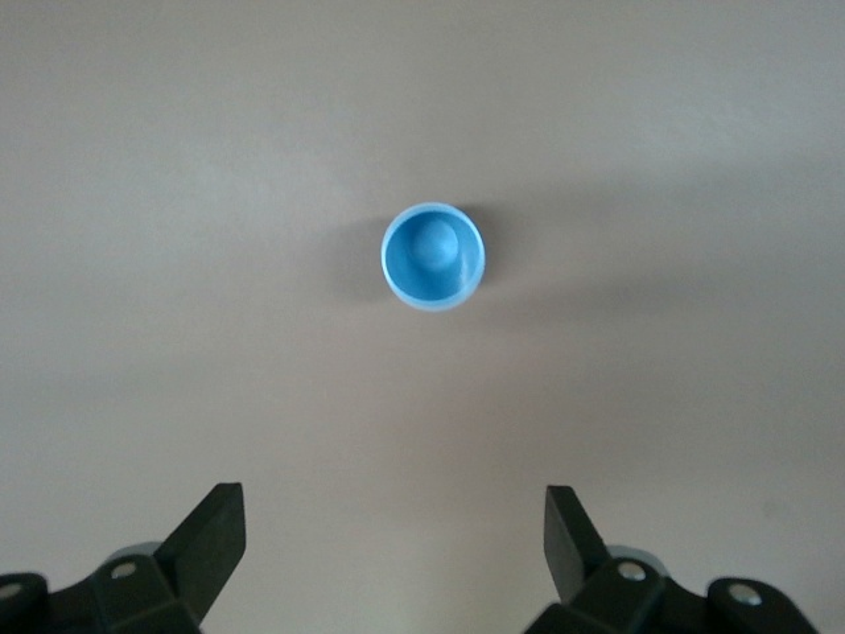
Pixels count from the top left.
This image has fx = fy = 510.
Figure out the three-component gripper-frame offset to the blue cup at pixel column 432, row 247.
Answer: right 1.5 centimeters, up 10.4 centimeters and forward 32.6 centimeters
